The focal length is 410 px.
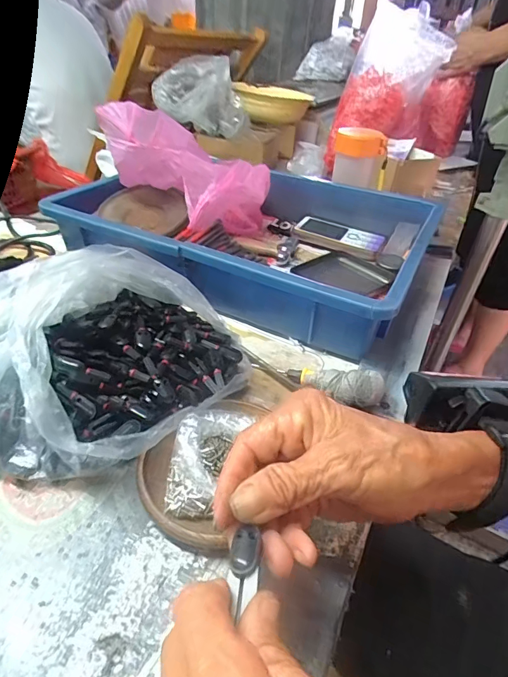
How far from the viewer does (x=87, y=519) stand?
0.899 ft

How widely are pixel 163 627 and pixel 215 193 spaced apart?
1.276 feet

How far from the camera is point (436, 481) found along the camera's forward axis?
0.668ft

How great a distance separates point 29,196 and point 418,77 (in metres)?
0.816

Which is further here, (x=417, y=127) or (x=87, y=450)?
(x=417, y=127)

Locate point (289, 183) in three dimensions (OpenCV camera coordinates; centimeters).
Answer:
(5.2, -22.7, 60.6)

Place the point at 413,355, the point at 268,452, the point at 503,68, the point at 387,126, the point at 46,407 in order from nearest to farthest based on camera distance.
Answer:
the point at 268,452, the point at 46,407, the point at 413,355, the point at 503,68, the point at 387,126

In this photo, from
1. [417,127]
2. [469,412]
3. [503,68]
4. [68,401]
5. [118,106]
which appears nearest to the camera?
[469,412]

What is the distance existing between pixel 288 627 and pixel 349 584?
44mm

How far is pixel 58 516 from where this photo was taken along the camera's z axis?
0.275 metres

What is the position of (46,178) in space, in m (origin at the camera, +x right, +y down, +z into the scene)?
(-0.452, -0.349, 0.904)

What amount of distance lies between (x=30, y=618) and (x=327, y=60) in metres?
1.549

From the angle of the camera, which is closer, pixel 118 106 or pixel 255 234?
pixel 118 106

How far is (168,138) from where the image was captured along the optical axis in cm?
51.1

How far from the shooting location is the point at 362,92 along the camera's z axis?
776 millimetres

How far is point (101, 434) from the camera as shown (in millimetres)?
304

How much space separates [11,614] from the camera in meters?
0.228

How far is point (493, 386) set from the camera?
0.264 m

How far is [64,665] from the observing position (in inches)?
8.29

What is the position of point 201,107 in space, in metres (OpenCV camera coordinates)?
(-0.095, -0.418, 0.750)

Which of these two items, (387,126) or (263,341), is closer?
(263,341)

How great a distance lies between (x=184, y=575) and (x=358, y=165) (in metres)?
0.583

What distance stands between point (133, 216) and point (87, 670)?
44.2cm
